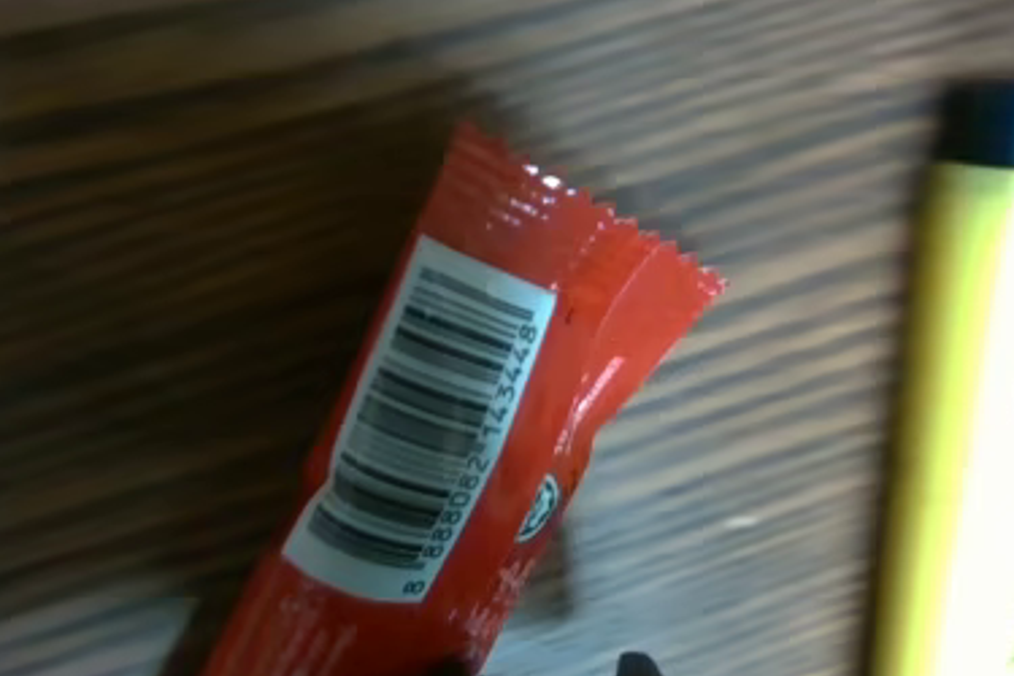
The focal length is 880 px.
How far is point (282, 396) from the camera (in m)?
0.087
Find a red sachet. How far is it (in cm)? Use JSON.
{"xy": [544, 298], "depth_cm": 8.1}
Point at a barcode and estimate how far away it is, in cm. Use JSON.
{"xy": [377, 531], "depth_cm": 8.4}
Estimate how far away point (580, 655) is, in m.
0.109
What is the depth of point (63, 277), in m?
0.077
